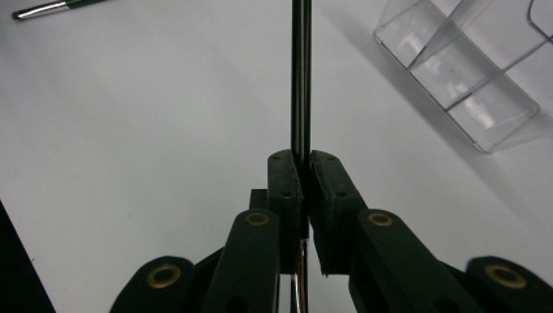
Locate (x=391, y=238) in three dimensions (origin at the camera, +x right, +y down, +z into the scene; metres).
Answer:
(0.026, 0.018, 0.062)

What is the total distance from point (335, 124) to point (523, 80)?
110mm

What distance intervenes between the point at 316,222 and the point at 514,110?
0.171 meters

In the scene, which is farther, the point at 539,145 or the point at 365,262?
the point at 539,145

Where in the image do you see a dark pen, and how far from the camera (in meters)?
(300, 72), 0.086 meters

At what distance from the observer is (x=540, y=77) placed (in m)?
0.156

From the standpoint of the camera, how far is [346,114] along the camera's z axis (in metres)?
0.211

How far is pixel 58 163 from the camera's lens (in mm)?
211

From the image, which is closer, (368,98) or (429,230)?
(429,230)

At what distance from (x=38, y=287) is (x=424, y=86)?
30.8 cm

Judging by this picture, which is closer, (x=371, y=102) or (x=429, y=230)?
(x=429, y=230)

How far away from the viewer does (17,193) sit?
207mm

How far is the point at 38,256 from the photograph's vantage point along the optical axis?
0.645 feet

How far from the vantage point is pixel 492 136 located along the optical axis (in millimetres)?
190

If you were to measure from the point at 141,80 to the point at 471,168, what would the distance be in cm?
25.5

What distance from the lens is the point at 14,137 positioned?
217 millimetres

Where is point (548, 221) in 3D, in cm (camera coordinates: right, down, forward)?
(18.1, 4.3, 18.8)

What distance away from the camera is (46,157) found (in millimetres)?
213
